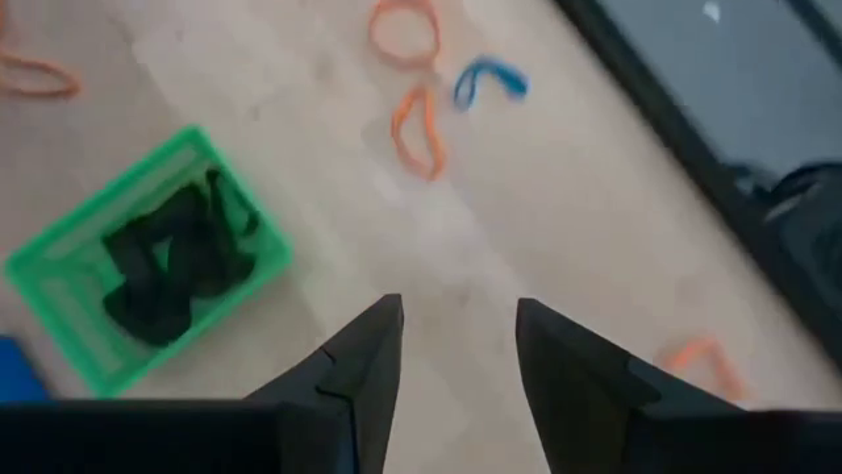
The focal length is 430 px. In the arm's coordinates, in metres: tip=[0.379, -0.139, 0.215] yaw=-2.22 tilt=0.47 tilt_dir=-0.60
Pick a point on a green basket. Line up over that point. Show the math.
Green basket: at (62, 274)
Spot straight below the gripper: (443, 296)
Error right in the image ≈ -0.264 m
Error up in the image ≈ 0.013 m
Image right, in the arm's axes = (cos(yaw), sin(yaw)) = (cos(-2.22), sin(-2.22)) = (-0.605, -0.797)
Image up, in the arm's axes = (-sin(yaw), cos(yaw)) = (0.797, -0.605)
Move = error right · image right + error up · image up = -0.264 · (-0.605, -0.797) + 0.013 · (0.797, -0.605) = (0.170, 0.203) m
Target = tip + move = (0.379, -0.139) + (0.170, 0.203) = (0.549, 0.064) m
Length of the move = √(0.170² + 0.203²) = 0.265 m
Already lined up (within 0.02 m)? 0.265 ≥ 0.02, so no
